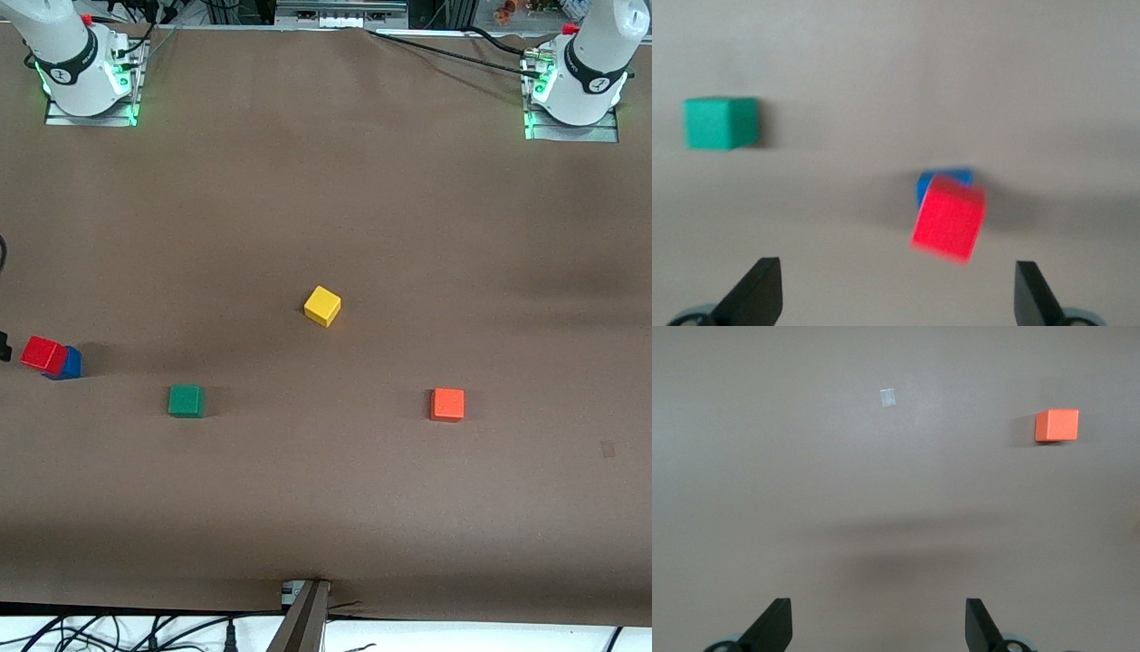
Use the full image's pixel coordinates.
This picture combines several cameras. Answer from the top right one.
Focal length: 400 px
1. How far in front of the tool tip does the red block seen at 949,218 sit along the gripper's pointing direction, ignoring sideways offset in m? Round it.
Around 0.15 m.
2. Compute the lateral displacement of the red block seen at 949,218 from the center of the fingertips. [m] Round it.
0.03 m to the right.
